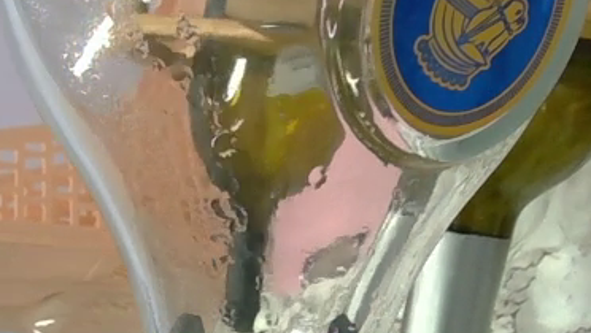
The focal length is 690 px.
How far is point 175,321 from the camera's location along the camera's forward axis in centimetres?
9.5

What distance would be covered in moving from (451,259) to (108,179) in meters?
0.136

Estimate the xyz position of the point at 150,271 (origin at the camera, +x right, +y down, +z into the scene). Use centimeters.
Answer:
(-1.9, 1.4, 9.1)

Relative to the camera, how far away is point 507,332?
1.245ft

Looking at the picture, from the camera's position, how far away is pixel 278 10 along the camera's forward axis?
0.077 m

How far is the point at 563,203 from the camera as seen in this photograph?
36.2cm

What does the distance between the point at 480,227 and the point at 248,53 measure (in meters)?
0.140

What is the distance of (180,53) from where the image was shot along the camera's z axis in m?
0.079

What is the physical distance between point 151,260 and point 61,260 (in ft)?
1.592

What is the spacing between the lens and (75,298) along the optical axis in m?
0.551

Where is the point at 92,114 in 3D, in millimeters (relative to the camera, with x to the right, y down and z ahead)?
(-24, -6, 83)

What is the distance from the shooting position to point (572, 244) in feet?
1.157

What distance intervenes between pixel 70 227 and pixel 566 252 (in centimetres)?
35.7

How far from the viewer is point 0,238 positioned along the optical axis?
1.628ft

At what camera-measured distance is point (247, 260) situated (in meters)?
0.089

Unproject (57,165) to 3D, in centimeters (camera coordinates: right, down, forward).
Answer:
(-18.7, 0.0, 54.7)
